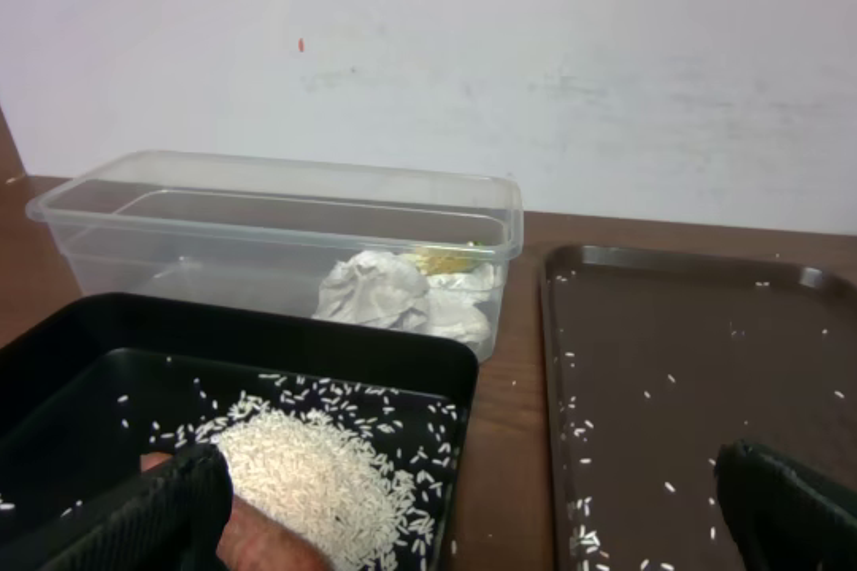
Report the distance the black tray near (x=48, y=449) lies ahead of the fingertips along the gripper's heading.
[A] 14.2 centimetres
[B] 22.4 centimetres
A
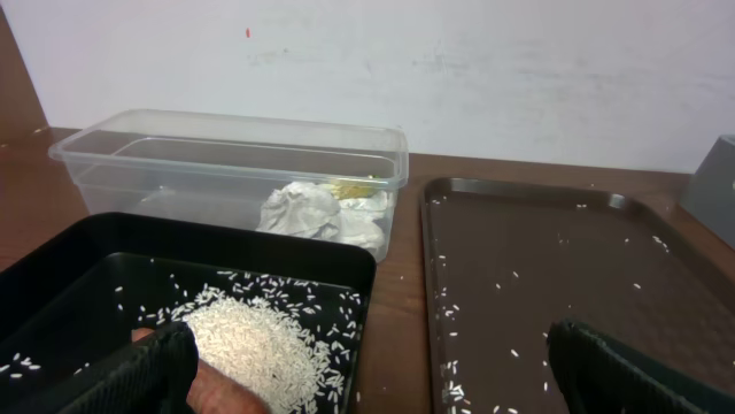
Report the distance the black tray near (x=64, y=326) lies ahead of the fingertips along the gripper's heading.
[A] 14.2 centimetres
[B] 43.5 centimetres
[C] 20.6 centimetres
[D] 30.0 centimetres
A
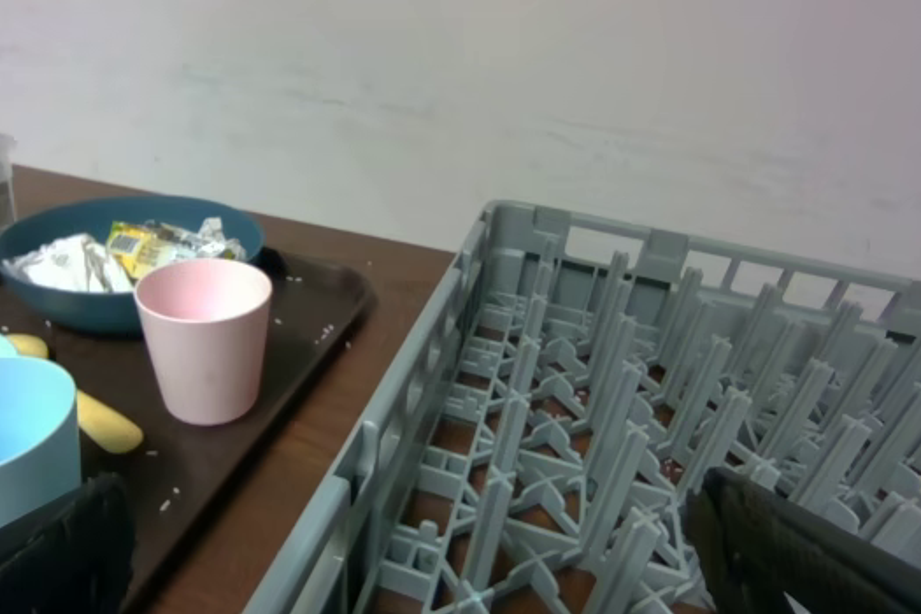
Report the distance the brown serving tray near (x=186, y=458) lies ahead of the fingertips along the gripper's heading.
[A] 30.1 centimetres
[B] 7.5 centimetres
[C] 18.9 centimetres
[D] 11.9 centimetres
C
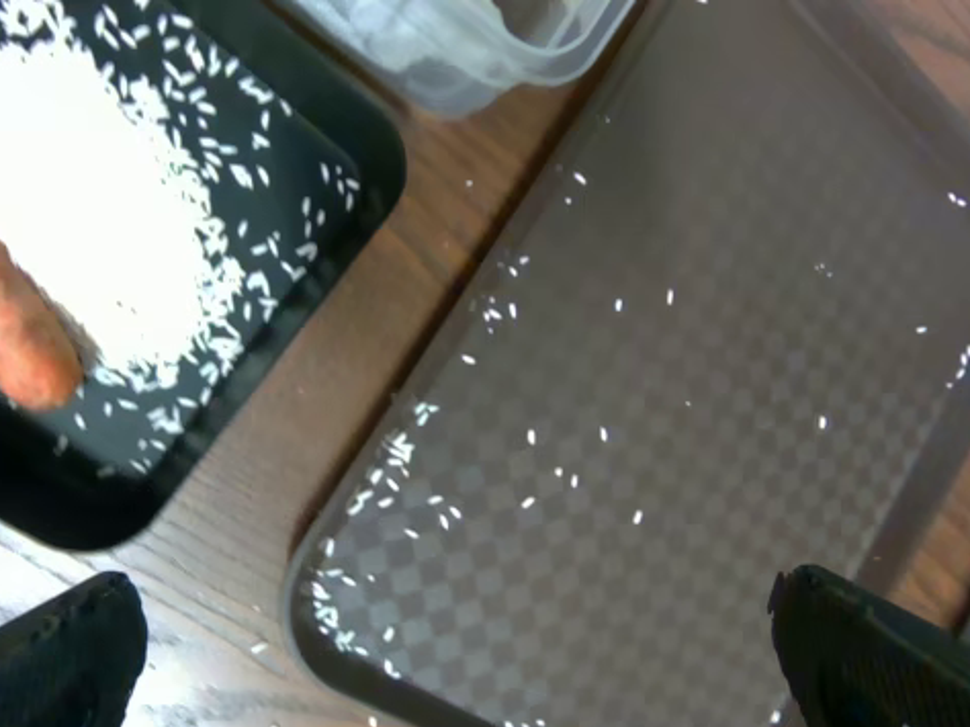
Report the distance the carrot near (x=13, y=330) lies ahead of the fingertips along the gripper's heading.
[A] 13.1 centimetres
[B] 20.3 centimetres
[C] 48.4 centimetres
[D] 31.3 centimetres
A
